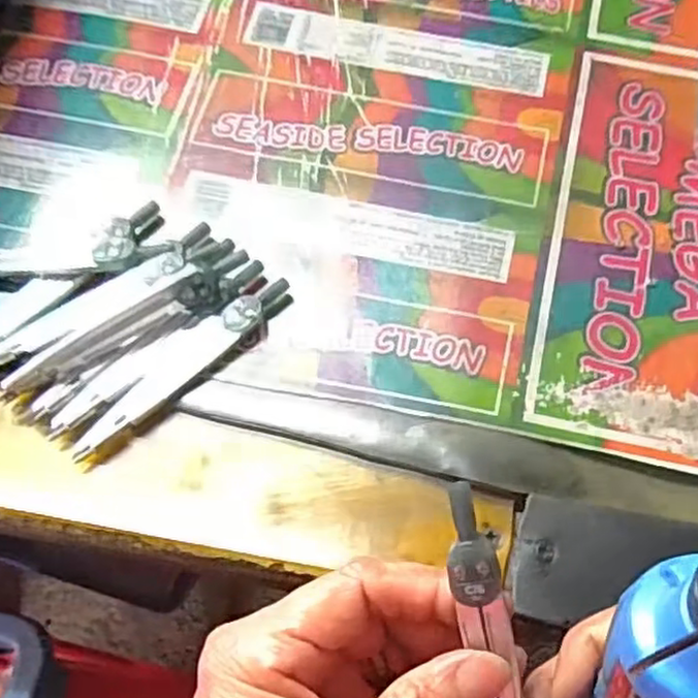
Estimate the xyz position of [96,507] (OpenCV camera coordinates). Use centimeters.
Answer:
(-9.7, 6.6, 29.0)

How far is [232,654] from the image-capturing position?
0.188m

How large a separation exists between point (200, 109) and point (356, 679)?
290 millimetres

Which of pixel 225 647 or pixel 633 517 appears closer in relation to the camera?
pixel 225 647

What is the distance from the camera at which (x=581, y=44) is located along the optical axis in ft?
1.337

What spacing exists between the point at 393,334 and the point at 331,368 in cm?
3.1

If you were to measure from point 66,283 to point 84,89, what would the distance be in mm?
118

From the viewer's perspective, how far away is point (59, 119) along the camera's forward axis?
0.395 meters

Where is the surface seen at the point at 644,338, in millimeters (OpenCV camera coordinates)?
(131, -2, 316)

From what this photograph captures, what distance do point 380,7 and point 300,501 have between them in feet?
0.906

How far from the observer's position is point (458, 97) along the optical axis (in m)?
0.394

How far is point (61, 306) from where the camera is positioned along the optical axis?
12.95 inches

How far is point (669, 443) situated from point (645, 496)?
0.025 meters

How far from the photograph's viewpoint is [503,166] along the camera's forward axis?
0.371 m

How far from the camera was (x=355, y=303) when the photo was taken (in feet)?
1.094

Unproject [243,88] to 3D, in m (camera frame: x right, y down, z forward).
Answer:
(-0.048, -0.120, 0.401)

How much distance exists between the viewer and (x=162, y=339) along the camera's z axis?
12.60 inches

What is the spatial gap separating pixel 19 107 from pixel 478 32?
0.231 metres

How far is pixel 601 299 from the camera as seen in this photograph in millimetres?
328
